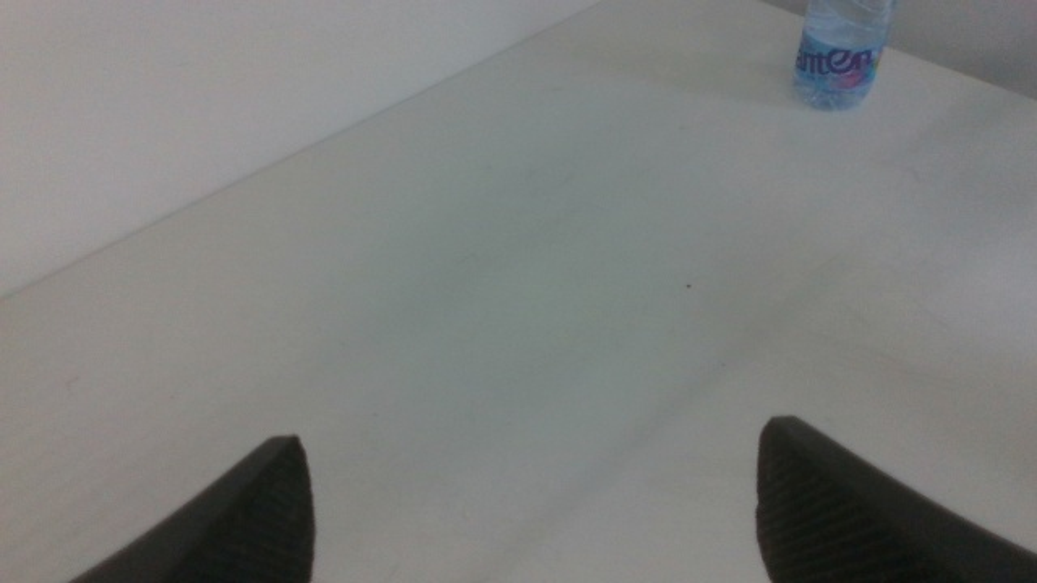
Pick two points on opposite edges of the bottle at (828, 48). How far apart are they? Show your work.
True size ≈ 6.1 cm
Edge pixels: (800, 42), (879, 59)
Size in the image = √((879 − 800)² + (59 − 42)²) = 81 px
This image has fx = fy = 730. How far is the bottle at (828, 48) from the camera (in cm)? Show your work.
Distance = focal length × true size / size in the image = 730 × 6.1 / 81 = 55.0 cm
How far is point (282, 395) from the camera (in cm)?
45.6
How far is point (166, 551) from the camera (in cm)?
7.9
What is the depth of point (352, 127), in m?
0.656
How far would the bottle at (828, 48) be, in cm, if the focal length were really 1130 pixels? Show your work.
Distance = focal length × true size / size in the image = 1130 × 6.1 / 81 = 85.1 cm
